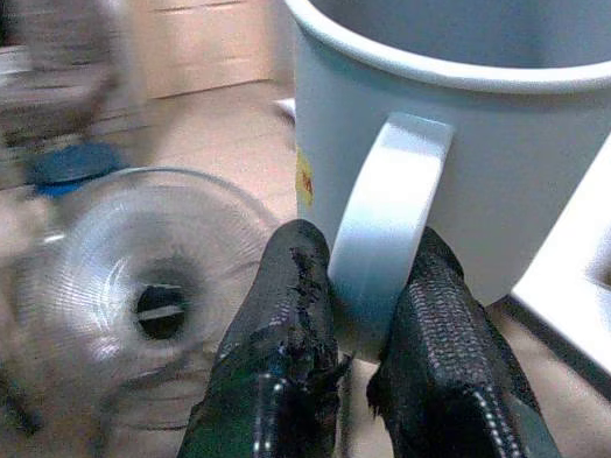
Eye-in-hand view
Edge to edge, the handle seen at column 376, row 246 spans 0.5 in.
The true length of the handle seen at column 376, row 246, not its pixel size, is 1.6 in.
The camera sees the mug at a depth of 5.1 in.
